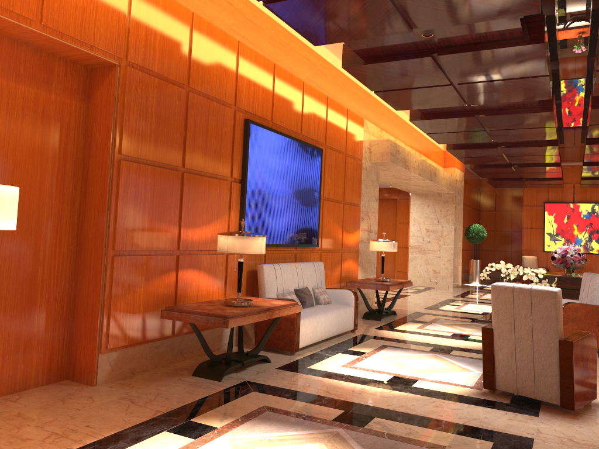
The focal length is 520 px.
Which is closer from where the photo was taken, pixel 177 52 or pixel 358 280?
pixel 177 52

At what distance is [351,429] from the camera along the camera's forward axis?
347cm

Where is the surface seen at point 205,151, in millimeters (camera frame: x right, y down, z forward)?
(-960, -539, 5301)

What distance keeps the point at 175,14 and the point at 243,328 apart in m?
3.47

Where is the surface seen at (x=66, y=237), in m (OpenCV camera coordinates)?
(-1.93, 0.28, 4.28)

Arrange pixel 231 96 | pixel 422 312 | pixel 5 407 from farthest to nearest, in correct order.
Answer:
pixel 422 312, pixel 231 96, pixel 5 407

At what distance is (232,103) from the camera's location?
571cm

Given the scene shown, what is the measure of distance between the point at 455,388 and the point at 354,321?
2511 mm

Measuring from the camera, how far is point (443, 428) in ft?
11.7

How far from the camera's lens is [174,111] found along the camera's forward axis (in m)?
4.88

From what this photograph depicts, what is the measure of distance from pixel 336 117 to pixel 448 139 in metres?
2.92

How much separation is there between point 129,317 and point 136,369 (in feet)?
1.68

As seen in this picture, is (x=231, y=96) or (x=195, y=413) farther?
(x=231, y=96)

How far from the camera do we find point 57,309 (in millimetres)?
4215

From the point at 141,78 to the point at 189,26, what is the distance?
903 mm

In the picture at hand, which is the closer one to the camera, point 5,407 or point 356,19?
point 5,407

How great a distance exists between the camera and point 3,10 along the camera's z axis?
3.43m

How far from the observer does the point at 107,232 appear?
4.25 metres

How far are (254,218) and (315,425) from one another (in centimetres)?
292

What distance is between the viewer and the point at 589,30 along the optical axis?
22.5 ft

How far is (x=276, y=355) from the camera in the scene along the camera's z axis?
18.1 ft

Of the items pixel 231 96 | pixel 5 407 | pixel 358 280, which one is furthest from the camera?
pixel 358 280

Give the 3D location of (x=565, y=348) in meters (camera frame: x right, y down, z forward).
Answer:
(2.04, 1.11, 3.96)
